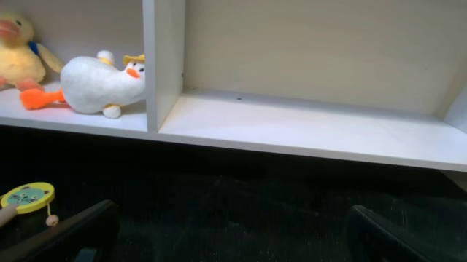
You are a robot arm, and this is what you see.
### What side-to-side motion aligns the claw with the white plush duck at (101, 88)? A rough figure will do.
Looks like 172 mm left.

### So is the yellow plush duck at (22, 68) left of the fingers, or right of them?
Confirmed: left.

### How far from the camera would you say the white plush duck at (101, 88) is? A rough figure will do.
The depth is 303 mm.

### Report the distance the yellow plush duck at (22, 68) lies ahead of the fingertips along the gripper's heading. A rough figure will do.
Around 273 mm to go.

